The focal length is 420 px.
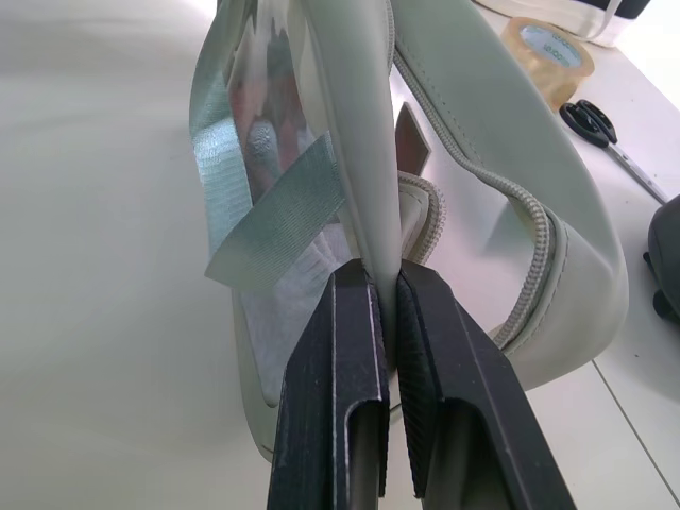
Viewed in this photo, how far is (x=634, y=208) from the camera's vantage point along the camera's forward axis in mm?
405

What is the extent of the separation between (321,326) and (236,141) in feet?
0.497

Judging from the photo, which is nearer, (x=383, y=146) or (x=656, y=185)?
(x=383, y=146)

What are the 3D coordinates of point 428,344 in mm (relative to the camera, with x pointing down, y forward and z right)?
(14, 65, 14)

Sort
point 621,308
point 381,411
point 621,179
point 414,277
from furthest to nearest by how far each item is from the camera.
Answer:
point 621,179
point 621,308
point 414,277
point 381,411

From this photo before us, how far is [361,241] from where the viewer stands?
3.34 inches

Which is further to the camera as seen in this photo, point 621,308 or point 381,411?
point 621,308

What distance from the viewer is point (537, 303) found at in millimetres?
90

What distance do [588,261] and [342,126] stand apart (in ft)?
0.214

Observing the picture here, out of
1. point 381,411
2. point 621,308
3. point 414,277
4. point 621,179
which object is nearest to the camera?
point 381,411

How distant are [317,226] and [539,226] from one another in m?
0.054

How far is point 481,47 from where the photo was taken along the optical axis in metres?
0.126

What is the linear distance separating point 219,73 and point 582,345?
19.3 centimetres

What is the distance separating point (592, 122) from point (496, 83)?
430mm

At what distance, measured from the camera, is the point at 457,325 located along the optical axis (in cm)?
6.8

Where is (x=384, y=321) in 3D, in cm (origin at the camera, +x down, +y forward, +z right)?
(1.3, 8.1, 0.9)

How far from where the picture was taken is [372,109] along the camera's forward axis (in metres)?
0.090

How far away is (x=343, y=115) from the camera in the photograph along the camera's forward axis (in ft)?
0.298

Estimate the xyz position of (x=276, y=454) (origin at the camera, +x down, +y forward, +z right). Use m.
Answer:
(0.027, 0.056, -0.008)

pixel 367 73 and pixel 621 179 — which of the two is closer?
pixel 367 73

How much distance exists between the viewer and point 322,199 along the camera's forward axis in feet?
0.347

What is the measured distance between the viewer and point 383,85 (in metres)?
0.094
